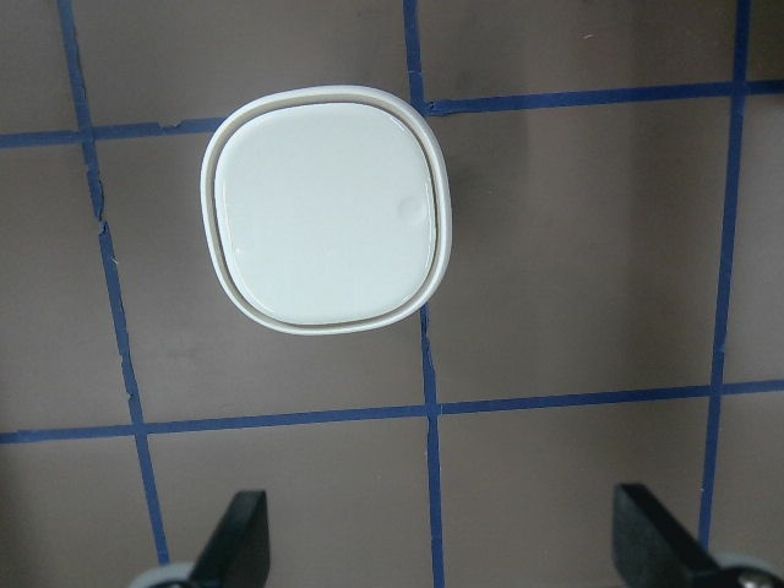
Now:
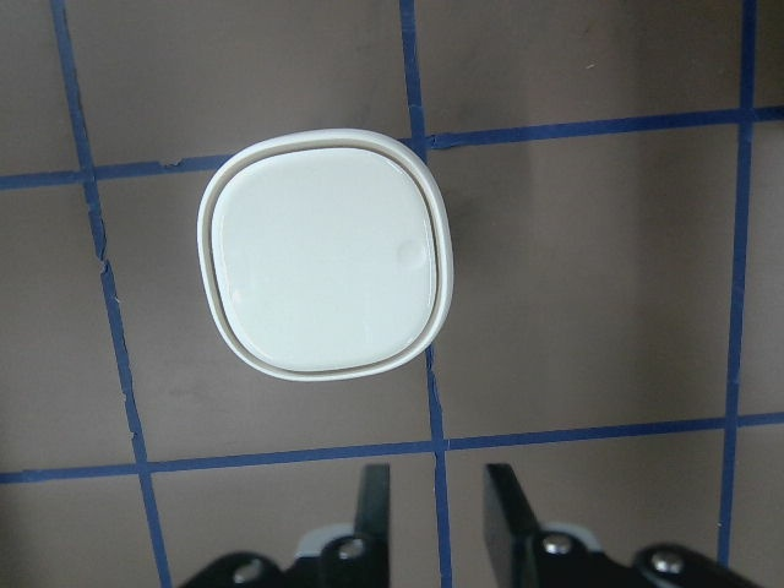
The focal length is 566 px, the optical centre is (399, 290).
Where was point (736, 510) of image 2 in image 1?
[719, 476]
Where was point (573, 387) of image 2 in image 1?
[564, 354]
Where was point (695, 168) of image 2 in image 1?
[688, 140]
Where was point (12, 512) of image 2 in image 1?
[8, 472]
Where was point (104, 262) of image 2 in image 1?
[102, 223]
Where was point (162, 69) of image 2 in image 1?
[162, 29]
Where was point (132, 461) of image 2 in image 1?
[129, 422]
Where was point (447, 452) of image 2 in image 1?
[440, 416]
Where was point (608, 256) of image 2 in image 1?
[601, 225]
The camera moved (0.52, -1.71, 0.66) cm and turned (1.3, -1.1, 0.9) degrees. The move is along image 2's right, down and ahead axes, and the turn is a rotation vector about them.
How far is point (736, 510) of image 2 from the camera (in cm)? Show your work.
Same point in image 1: (719, 476)
Lens distortion: small
With the camera's turn undone = (719, 476) rotated by (-1.3, 1.1, -0.9) degrees = (739, 487)
Shift in y = 487 - 510 = -23 px
Pixels from centre = 487 - 290 = 197 px
Depth = (focal length * move down - pixels from centre * move ahead) / shift = (566 * (-1.71) - 197 * 0.66) / (-23) = (-967.86 - 130.02) / (-23) = -1097.88 / (-23) = 47.7 cm
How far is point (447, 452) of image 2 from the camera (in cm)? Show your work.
Same point in image 1: (440, 416)
Lens distortion: small
With the camera's turn undone = (440, 416) rotated by (-1.3, 1.1, -0.9) degrees = (453, 429)
Shift in y = 429 - 452 = -23 px
Pixels from centre = 429 - 290 = 139 px
Depth = (focal length * move down - pixels from centre * move ahead) / shift = (566 * (-1.71) - 139 * 0.66) / (-23) = (-967.86 - 91.74) / (-23) = -1059.6 / (-23) = 46.1 cm
